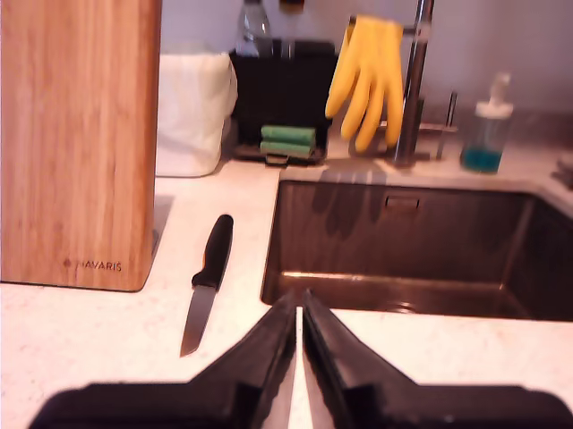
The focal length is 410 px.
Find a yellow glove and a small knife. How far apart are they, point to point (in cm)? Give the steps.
Yellow glove: at (367, 75), depth: about 56.0 cm
Small knife: at (207, 286), depth: about 35.1 cm
Difference across the image: about 30.9 cm
Depth difference = 56.0 - 35.1 = 20.9 cm
Straight-line distance = sqrt(difference across the image^2 + depth difference^2) = sqrt(30.9^2 + 20.9^2) = 37.3 cm
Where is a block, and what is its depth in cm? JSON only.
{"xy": [79, 134], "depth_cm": 33.4}
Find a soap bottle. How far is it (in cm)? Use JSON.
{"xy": [488, 130], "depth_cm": 69.1}
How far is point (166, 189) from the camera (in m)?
0.581
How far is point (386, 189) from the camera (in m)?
0.710
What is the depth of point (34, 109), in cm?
33.3
